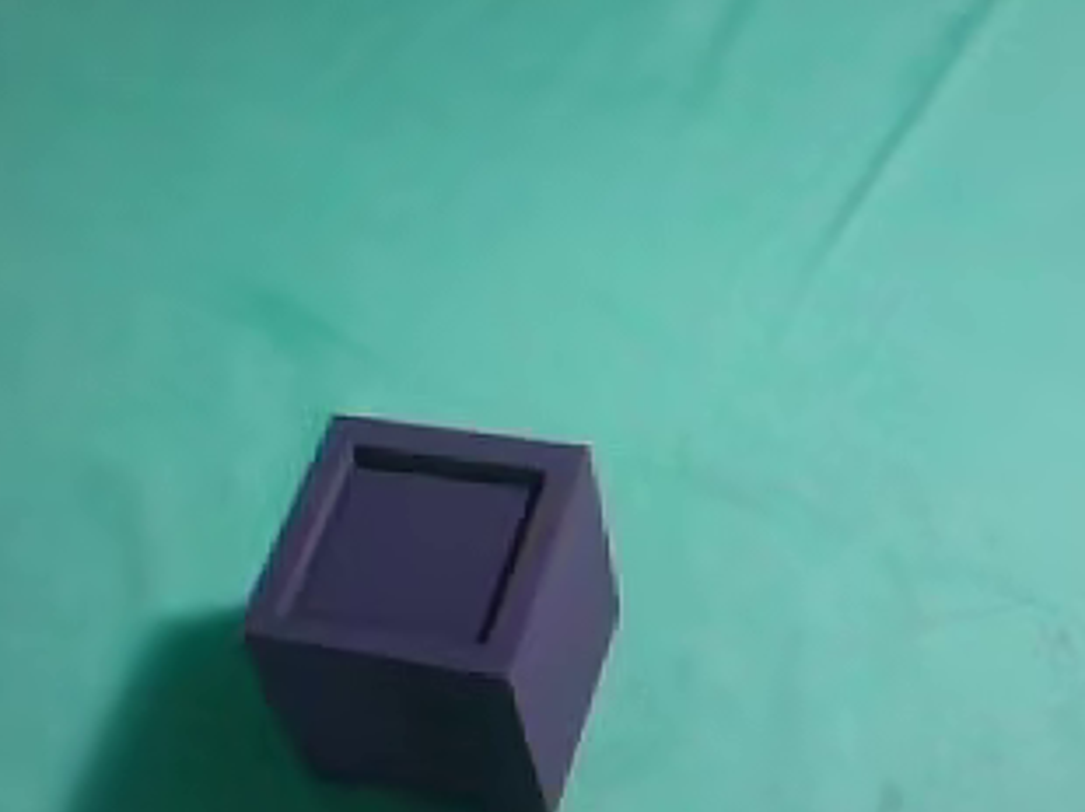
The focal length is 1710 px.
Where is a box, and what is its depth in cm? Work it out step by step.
Pixel: (418, 708)
Edge pixels: (386, 787), (480, 435)
Apparent span = sqrt((480 - 386)^2 + (787 - 435)^2) = 364 px
Physical span: about 11.1 cm
Depth = focal length * physical span / apparent span = 1710 * 11.1 / 364 = 52.1 cm
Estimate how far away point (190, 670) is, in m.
0.574
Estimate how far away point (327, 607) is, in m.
0.473
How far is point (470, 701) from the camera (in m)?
0.465
